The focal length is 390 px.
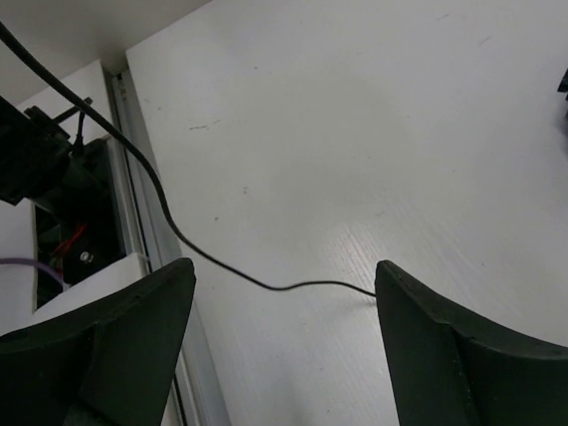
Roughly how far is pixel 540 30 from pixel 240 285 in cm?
39.2

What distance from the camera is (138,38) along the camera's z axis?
0.640m

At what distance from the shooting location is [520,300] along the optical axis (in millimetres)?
271

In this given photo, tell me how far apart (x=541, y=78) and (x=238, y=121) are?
314 millimetres

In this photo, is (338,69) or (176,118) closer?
(338,69)

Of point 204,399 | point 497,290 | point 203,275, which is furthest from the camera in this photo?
point 203,275

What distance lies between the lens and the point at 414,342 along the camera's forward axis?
0.098 meters

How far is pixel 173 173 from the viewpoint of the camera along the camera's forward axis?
1.495ft

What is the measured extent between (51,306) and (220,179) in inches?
8.44

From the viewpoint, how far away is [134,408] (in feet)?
0.324

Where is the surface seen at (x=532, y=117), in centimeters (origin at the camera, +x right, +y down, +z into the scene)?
(22.2, -8.5, 34.1)

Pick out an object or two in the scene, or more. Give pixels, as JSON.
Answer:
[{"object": "cable", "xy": [169, 221]}]

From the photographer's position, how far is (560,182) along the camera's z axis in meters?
0.303

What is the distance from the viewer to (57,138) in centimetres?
38.1

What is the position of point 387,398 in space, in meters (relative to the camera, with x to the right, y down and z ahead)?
(0.072, 0.129, 0.267)

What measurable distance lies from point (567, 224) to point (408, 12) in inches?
12.40

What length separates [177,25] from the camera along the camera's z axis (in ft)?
2.061

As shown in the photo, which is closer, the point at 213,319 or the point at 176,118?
the point at 213,319
